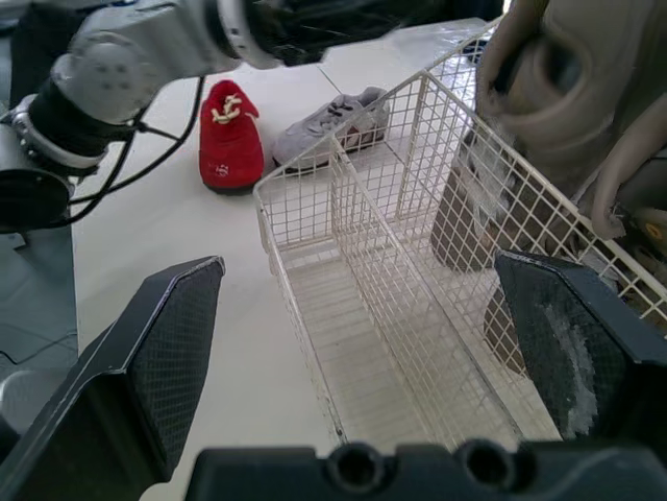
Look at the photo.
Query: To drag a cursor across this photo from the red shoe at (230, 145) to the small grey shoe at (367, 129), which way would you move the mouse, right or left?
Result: right
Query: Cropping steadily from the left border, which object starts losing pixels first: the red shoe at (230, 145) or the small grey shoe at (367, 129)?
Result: the red shoe
